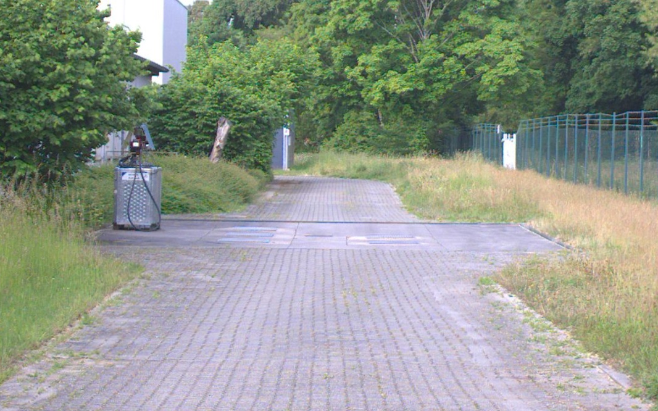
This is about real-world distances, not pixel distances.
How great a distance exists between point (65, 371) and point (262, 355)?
219 cm

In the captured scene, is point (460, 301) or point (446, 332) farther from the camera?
point (460, 301)

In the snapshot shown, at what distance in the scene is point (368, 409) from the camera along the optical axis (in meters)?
12.8

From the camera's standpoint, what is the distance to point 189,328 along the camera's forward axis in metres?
18.8

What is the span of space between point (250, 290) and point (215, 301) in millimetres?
1894

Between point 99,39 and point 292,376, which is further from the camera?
point 99,39

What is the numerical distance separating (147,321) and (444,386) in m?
5.40

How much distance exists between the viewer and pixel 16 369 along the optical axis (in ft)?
47.2

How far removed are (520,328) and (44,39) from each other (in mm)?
13588

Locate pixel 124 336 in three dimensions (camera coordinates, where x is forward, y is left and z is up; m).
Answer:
(18.01, 1.73, -1.10)

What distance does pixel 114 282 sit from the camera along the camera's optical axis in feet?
75.6

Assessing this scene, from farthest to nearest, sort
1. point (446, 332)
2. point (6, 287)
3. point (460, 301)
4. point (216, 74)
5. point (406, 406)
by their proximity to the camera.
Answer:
point (216, 74)
point (460, 301)
point (446, 332)
point (6, 287)
point (406, 406)

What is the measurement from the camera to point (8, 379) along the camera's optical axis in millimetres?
13887

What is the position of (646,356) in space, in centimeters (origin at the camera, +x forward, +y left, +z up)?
(1579, -237, -112)

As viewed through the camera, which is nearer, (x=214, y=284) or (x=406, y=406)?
(x=406, y=406)

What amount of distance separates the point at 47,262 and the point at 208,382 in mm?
7025

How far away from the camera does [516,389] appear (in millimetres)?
14700

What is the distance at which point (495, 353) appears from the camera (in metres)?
17.1

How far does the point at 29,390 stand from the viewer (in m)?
13.7

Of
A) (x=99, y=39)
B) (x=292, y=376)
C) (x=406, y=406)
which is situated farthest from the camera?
(x=99, y=39)

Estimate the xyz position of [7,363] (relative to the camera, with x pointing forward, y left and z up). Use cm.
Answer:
(1427, 216, -106)

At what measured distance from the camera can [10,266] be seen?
1780 centimetres

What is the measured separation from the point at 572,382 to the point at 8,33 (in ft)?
60.0
